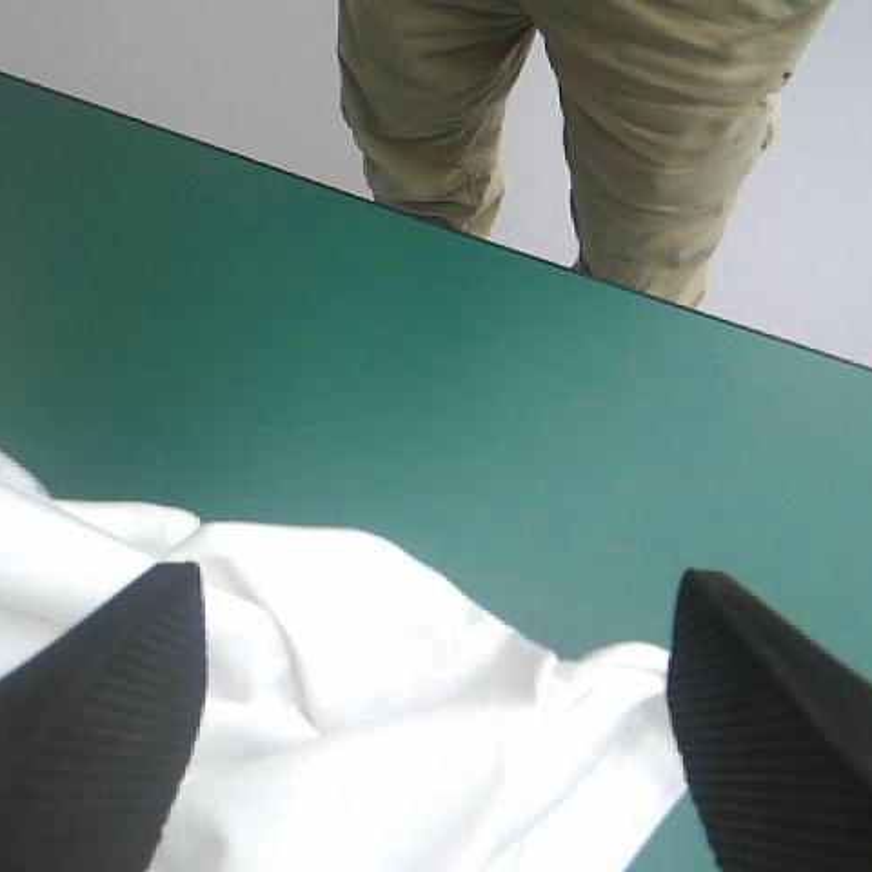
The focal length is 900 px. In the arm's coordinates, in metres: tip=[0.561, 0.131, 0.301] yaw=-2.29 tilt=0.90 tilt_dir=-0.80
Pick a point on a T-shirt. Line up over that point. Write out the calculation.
T-shirt: pixel (362, 729)
Going straight down, the gripper lands at: (366, 795)
Error right in the image ≈ -0.002 m
Error up in the image ≈ 0.018 m
Image right, in the arm's axes = (cos(yaw), sin(yaw)) = (cos(-2.29), sin(-2.29)) = (-0.659, -0.752)
Image up, in the arm's axes = (-sin(yaw), cos(yaw)) = (0.752, -0.659)
Move = error right × image right + error up × image up = -0.002 × (-0.659, -0.752) + 0.018 × (0.752, -0.659) = (0.015, -0.010) m
Goal = tip + move = (0.561, 0.131) + (0.015, -0.010) = (0.576, 0.121) m
Length of the move = √(0.015² + (-0.010)²) = 0.018 m
Lined up before the move (within 0.02 m)? 0.018 < 0.02, so yes
